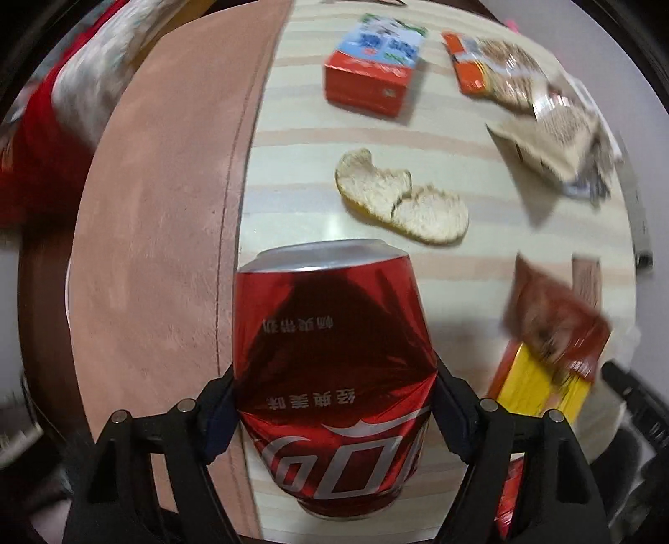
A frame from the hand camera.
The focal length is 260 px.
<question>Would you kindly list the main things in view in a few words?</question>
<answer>Red can, fruit peel, small box, crumpled wrappers</answer>
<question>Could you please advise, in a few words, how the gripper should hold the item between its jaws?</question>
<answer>Gently by the sides, without crushing it</answer>
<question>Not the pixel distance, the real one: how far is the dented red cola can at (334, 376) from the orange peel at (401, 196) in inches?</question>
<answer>About 4.6in apart.</answer>
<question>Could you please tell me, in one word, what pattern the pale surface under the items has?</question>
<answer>Stripes</answer>
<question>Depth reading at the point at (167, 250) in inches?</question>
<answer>6.0in or so.</answer>
